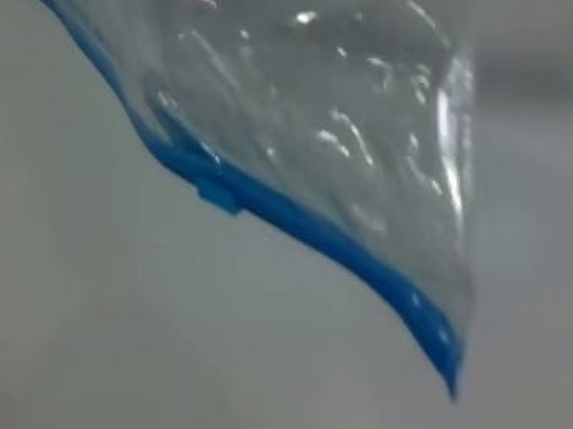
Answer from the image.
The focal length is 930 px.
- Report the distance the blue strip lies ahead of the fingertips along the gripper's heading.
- Roughly 2.7 in.
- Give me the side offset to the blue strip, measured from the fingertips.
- Right by 1.3 in.
